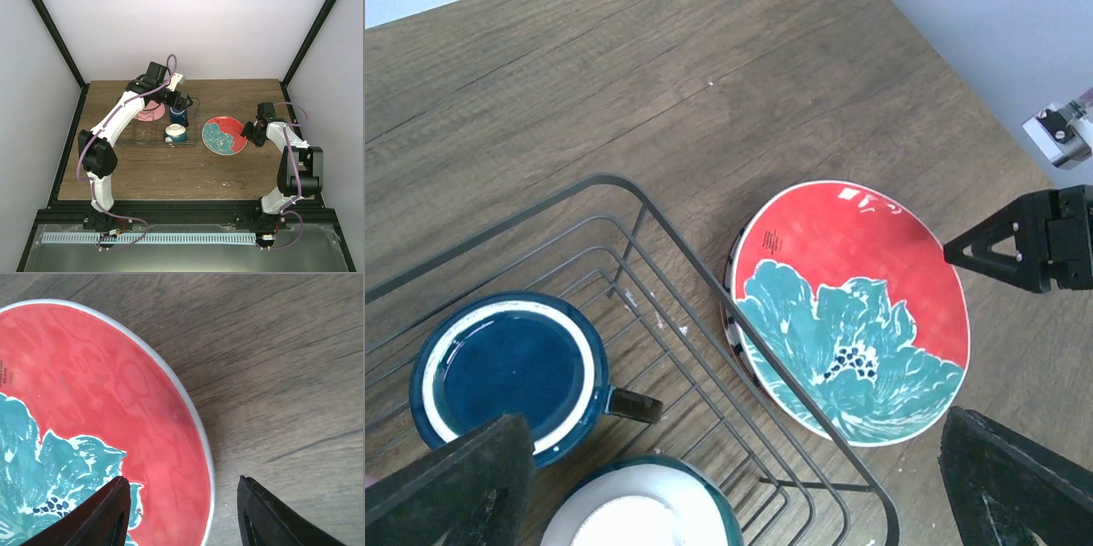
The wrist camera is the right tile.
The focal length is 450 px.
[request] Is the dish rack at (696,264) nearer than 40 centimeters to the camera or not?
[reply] yes
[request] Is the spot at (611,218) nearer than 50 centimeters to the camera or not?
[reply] yes
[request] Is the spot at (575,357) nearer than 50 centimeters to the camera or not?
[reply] yes
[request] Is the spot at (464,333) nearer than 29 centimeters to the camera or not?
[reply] yes
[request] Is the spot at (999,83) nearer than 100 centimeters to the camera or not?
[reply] yes
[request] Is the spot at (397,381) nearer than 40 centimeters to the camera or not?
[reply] yes
